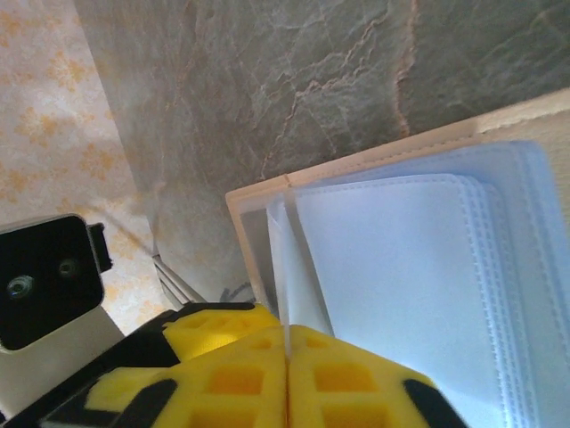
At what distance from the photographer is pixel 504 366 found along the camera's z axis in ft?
0.23

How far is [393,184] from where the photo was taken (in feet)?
0.27

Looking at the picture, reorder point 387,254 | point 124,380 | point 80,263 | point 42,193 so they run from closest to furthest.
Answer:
1. point 387,254
2. point 124,380
3. point 80,263
4. point 42,193

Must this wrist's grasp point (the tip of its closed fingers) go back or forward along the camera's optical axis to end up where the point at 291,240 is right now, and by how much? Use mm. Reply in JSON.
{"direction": "forward", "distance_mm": 37}

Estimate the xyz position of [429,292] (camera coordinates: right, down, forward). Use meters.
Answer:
(0.033, 0.019, 0.081)

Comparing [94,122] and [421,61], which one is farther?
[94,122]

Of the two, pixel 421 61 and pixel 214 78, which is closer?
pixel 421 61

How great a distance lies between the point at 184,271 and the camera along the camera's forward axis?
1.320 feet

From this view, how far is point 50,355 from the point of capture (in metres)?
0.13

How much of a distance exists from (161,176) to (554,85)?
1.074ft

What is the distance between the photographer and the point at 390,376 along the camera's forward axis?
0.214 feet

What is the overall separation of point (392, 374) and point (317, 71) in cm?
8.3

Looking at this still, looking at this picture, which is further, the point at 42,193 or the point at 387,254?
the point at 42,193

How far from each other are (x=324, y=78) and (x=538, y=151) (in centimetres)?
6.1

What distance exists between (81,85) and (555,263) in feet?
2.10

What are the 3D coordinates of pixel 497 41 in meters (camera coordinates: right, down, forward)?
(0.038, -0.030, 0.062)

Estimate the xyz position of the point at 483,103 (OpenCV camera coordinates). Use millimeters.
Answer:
(38, -21, 67)

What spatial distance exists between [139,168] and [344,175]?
1.296 ft

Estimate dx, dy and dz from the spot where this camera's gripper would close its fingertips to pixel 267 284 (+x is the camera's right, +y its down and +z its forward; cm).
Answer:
(-1.1, 0.1, 7.8)

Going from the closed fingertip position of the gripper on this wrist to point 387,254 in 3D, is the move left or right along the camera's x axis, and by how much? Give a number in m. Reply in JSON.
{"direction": "right", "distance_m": 0.025}

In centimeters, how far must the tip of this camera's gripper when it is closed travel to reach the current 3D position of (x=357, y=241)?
3.3

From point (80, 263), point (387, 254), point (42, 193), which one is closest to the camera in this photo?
point (387, 254)

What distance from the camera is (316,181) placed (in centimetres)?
11.7

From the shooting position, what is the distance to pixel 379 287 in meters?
0.10

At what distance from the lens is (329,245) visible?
4.33 inches

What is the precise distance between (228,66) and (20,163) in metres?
0.52

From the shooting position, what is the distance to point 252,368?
7.1 centimetres
